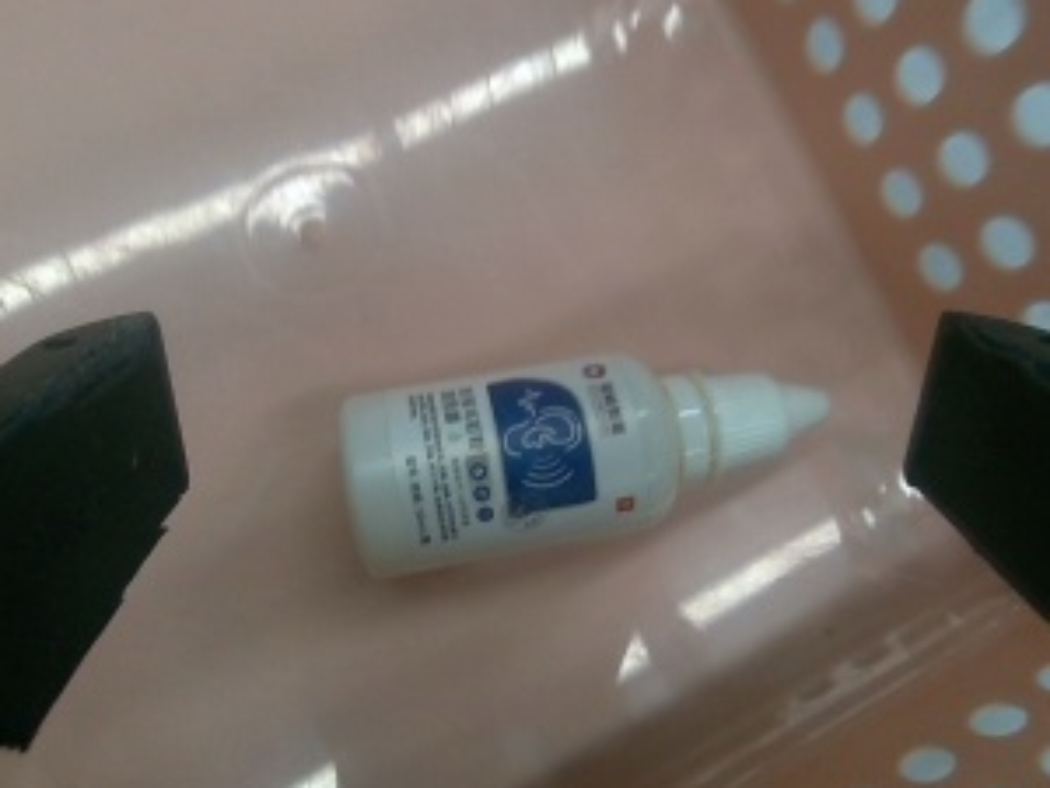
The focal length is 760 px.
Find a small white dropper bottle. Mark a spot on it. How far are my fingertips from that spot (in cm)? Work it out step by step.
Where the fingertips would meet: at (541, 356), depth ≈ 10.8 cm
Small white dropper bottle: at (537, 453), depth ≈ 11.7 cm
Forward = object depth − fingertip depth = 11.7 − 10.8 = 0.9 cm
Right of the fingertips ≈ 0.0 cm
Down from the fingertips ≈ 1.4 cm
Total distance = √(forward² + right² + down²) = √(0.9² + 0.0² + 1.4²) = 1.7 cm
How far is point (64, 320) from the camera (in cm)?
14.0
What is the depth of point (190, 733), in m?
0.138
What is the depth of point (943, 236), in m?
0.131
